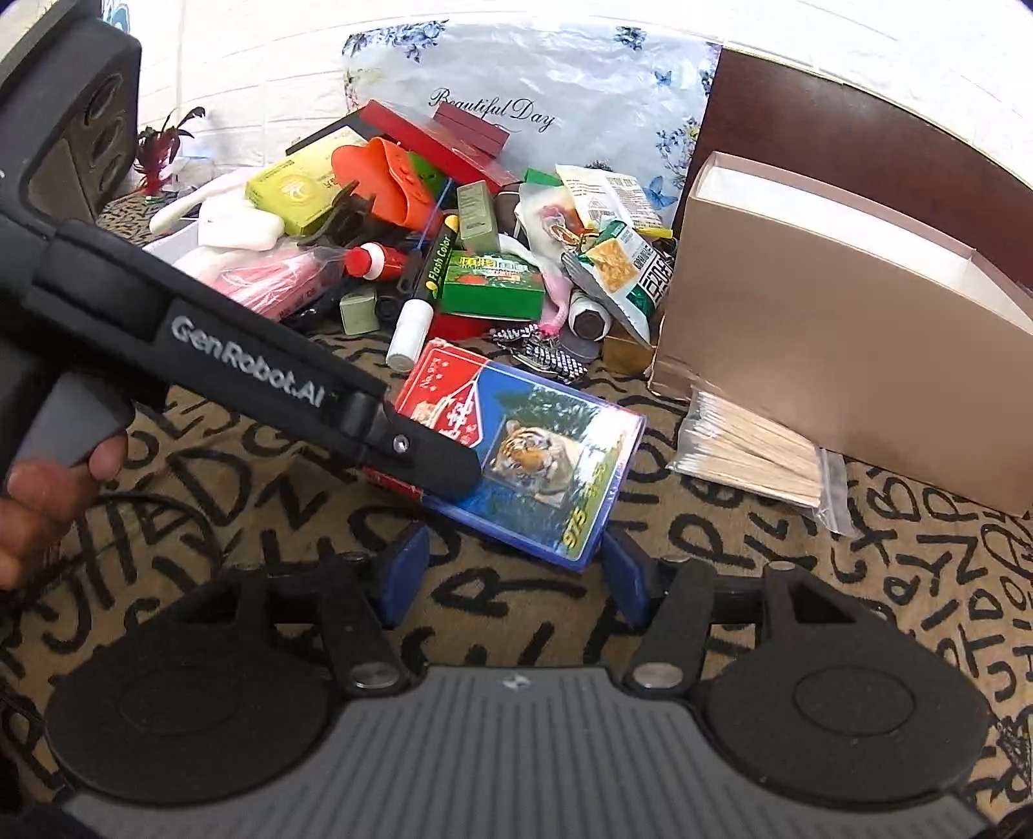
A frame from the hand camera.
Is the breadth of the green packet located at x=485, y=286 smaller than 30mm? No.
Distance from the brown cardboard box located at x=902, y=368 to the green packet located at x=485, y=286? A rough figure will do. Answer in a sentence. The segment joining the green packet located at x=485, y=286 and the brown cardboard box located at x=902, y=368 has a length of 233mm.
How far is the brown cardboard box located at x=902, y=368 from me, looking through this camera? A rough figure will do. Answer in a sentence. The brown cardboard box located at x=902, y=368 appears at a camera distance of 187mm.
